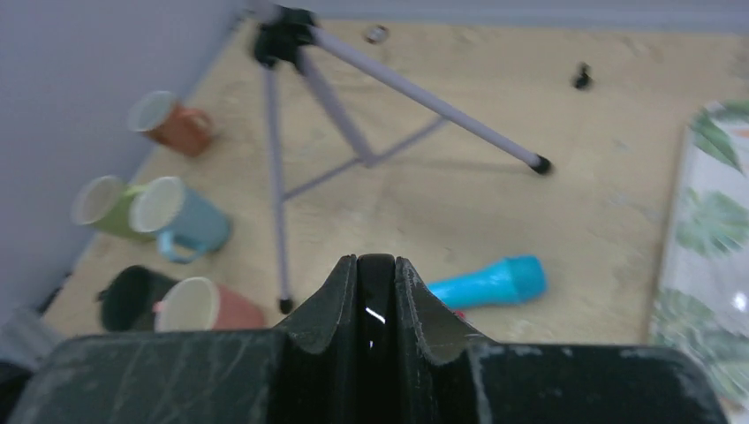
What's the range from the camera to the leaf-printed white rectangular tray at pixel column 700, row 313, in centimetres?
It's about 34.5 centimetres away.
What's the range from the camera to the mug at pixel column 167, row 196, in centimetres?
It's about 53.7 centimetres away.
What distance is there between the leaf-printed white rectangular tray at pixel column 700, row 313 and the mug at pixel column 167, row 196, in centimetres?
Around 63.3 centimetres, point to point.
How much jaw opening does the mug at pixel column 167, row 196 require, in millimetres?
85 millimetres, roughly.
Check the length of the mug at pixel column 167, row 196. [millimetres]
That's around 123 millimetres.
